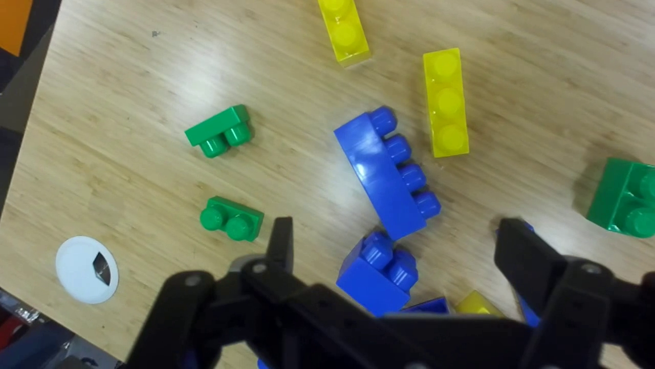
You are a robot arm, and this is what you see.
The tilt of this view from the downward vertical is 15 degrees.
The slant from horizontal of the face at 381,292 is 10 degrees.
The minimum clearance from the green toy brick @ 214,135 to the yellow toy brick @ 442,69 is 18.0 centimeters.
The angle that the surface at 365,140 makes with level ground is 1 degree.
